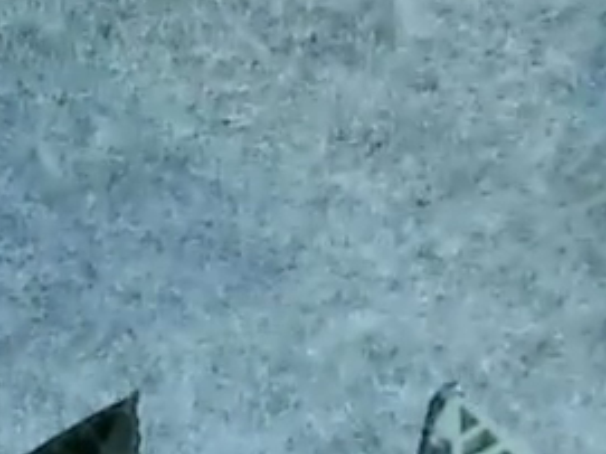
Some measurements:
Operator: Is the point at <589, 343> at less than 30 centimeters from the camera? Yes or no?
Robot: Yes
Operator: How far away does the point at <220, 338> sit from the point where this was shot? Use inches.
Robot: About 6.2 inches
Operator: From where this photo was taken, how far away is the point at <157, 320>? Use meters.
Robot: About 0.157 meters
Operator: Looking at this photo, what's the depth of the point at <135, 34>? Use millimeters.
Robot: About 160 millimeters
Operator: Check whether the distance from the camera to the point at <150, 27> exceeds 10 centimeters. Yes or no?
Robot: Yes
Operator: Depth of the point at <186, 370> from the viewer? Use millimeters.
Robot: About 157 millimeters
